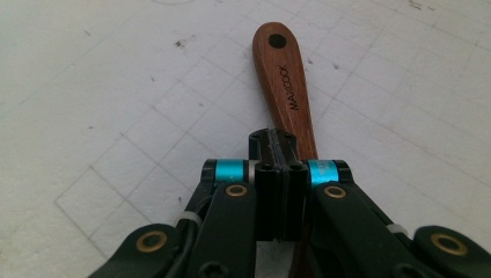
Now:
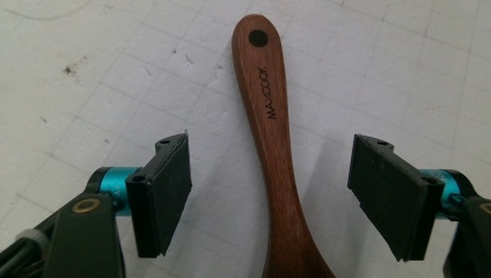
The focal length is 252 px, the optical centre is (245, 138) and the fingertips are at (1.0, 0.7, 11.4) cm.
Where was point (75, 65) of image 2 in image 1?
[185, 41]
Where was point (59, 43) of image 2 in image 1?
[175, 23]
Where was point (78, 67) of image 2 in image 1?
[186, 43]
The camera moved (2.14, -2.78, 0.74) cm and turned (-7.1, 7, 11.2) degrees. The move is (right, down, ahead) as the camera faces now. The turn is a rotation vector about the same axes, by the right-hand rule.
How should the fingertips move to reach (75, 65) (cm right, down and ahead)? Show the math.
Match in image 1: (185, 41)
Lens distortion: small
Without the rotation = (185, 41) rotated by (7.1, -7, -11.2) degrees = (124, 16)
Disparity in x = 124 − 75 = 49 px
Pixels from centre = 124 − 245 = -121 px
Depth = (focal length × move right − pixels from centre × move ahead) / disparity = (252 × 2.14 − (-121) × 0.74) / 49 = (539.28 − (-89.54)) / 49 = 628.82 / 49 = 12.8 cm
Right of the camera = (x − centre x) × depth / focal length = (75 − 245) × 12.8 / 252 = -8.6 cm
Down from the camera = (y − centre y) × depth / focal length = (65 − 138) × 12.8 / 252 = -3.7 cm
From the fingertips = (right, down, depth) − fingertips = (-8.6, -3.7, 12.8) − (1.0, 0.7, 11.4) = (-9.6, -4.4, 1.4) cm
Between the fingers? no
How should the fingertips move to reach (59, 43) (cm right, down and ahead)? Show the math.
Match in image 1: (175, 23)
Lens distortion: small
Without the rotation = (175, 23) rotated by (7.1, -7, -11.2) degrees = (107, -3)
Disparity in x = 107 − 59 = 48 px
Pixels from centre = 107 − 245 = -138 px
Depth = (focal length × move right − pixels from centre × move ahead) / disparity = (252 × 2.14 − (-138) × 0.74) / 48 = (539.28 − (-102.12)) / 48 = 641.4 / 48 = 13.4 cm
Right of the camera = (x − centre x) × depth / focal length = (59 − 245) × 13.4 / 252 = -9.9 cm
Down from the camera = (y − centre y) × depth / focal length = (43 − 138) × 13.4 / 252 = -5.1 cm
From the fingertips = (right, down, depth) − fingertips = (-9.9, -5.1, 13.4) − (1.0, 0.7, 11.4) = (-10.9, -5.8, 2.0) cm
Between the fingers? no
